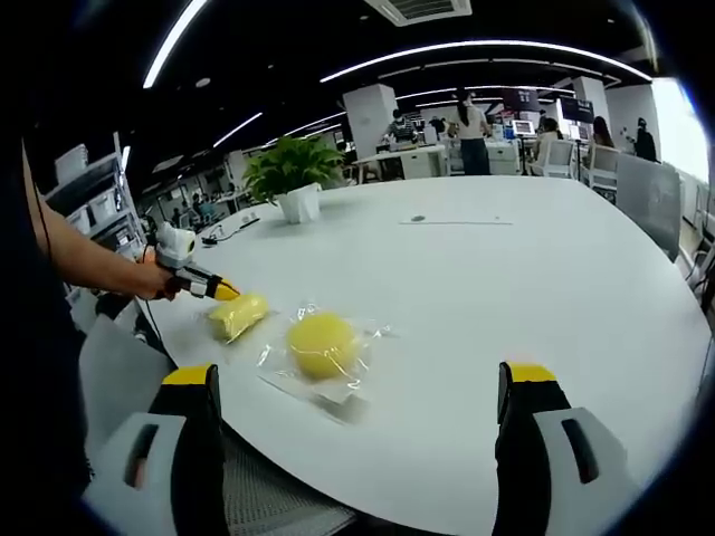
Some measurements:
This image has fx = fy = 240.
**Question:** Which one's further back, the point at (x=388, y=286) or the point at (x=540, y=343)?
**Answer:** the point at (x=388, y=286)

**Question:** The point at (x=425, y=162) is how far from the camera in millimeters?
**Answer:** 2867 mm

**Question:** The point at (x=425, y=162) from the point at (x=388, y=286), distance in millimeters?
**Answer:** 2972 mm

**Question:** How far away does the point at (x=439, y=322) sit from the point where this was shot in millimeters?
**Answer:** 282 mm

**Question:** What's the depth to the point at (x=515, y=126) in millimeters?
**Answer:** 2222 mm

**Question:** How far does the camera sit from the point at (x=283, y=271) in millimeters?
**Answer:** 522 mm

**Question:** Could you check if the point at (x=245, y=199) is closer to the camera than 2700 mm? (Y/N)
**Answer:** N

